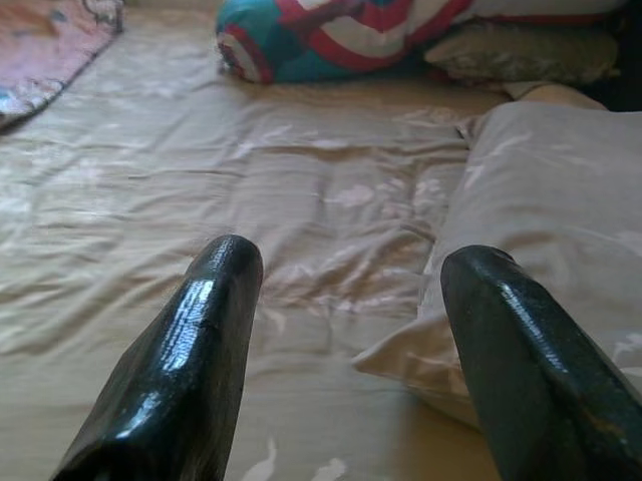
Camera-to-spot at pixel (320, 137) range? 0.763 metres
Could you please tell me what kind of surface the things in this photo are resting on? They are resting on what looks like a bed covered with a wrinkled beige sheet with a pale pattern.
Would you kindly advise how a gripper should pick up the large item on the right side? It is a soft pillow, so pinch a corner or an edge of the fabric firmly and lift it slowly.
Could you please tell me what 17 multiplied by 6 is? It is 102.
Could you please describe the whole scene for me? Two shiny dark gripper fingers reach in from the bottom over a wrinkled beige sheet. A large greyish pillow lies on the right, and a bundle in teal, red and white sits at the back beside a smaller patterned pillow. A pink patterned cloth is partly visible in the upper left corner.
